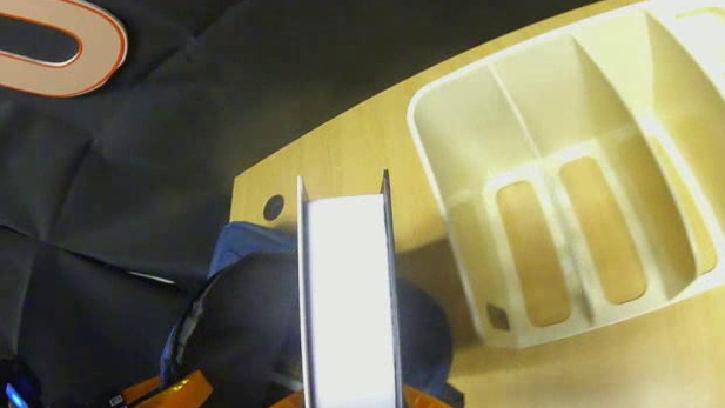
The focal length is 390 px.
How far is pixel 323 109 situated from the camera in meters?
0.593

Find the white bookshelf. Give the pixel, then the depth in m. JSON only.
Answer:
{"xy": [618, 153], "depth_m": 0.329}

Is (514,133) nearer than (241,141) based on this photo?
Yes

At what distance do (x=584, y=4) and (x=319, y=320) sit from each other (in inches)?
21.05

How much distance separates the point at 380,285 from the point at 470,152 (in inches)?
10.43

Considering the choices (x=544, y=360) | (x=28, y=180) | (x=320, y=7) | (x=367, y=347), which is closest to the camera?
(x=367, y=347)

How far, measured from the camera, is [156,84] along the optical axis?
0.452 m

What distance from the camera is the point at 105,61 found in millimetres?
384

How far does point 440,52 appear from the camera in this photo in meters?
0.483

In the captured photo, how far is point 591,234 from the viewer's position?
33.4 cm

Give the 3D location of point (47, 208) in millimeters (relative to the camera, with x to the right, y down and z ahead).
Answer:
(-618, -6, 555)

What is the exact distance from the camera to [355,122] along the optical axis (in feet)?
1.962

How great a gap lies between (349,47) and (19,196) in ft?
2.220

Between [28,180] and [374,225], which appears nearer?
[374,225]

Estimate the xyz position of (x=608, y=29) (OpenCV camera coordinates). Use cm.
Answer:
(20.4, -16.8, 23.1)

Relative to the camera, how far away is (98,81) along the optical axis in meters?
0.414

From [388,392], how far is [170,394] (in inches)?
7.93

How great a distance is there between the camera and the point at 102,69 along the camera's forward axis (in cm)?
39.7
